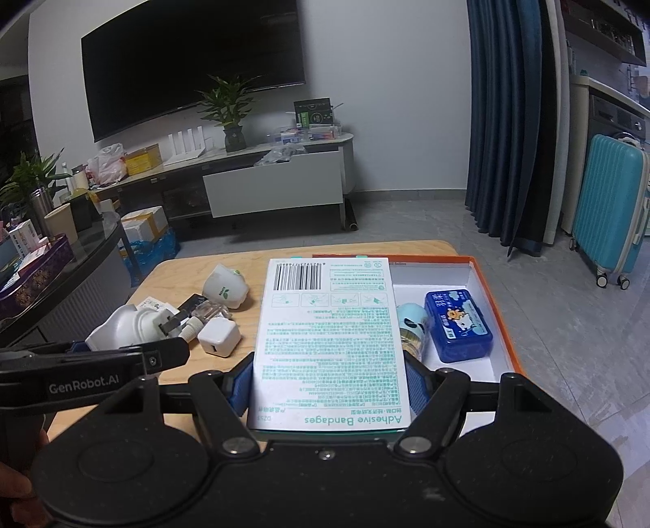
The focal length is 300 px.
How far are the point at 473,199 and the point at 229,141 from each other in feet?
4.303

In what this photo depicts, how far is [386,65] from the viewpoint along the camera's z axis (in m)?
1.253

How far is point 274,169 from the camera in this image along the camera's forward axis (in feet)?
3.901

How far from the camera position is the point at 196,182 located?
4.448 feet

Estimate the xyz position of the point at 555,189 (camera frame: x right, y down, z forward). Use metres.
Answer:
(1.004, -0.417, 1.001)

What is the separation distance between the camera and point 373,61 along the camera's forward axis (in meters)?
1.247

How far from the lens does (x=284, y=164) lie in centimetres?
117.8

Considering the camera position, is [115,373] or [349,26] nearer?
[115,373]

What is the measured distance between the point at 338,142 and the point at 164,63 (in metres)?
1.122

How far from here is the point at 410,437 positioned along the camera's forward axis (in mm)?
59

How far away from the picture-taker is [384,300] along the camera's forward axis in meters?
0.136

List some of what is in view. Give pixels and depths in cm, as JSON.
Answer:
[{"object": "toothpick jar", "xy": [412, 329], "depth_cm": 28.8}, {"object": "orange-rimmed tray", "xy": [491, 300], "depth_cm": 30.9}, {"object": "bandage box", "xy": [329, 345], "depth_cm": 12.2}]

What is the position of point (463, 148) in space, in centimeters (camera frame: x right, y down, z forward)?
(79.0, -77.9, 149.4)

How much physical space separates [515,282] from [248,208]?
1.168m

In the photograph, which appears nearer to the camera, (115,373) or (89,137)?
(115,373)

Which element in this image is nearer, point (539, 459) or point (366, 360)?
point (539, 459)

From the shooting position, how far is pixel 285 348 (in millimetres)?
121

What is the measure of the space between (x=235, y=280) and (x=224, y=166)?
108.8 centimetres
